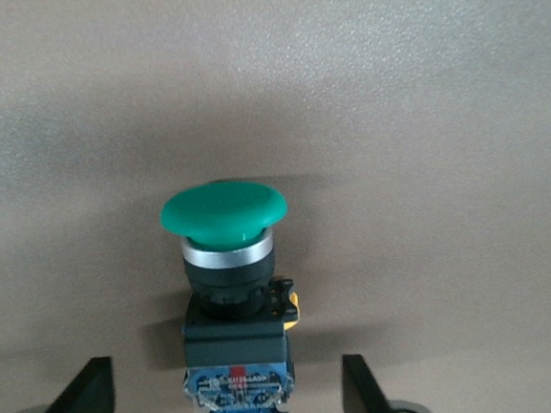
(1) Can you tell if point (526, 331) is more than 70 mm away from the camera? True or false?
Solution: True
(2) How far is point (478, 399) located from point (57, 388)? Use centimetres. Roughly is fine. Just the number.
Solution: 18
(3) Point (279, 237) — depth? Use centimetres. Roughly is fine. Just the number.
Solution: 15
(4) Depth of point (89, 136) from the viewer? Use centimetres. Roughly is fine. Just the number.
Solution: 14
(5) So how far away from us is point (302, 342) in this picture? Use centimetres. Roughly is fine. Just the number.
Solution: 16
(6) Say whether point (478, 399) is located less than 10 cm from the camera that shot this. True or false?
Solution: False
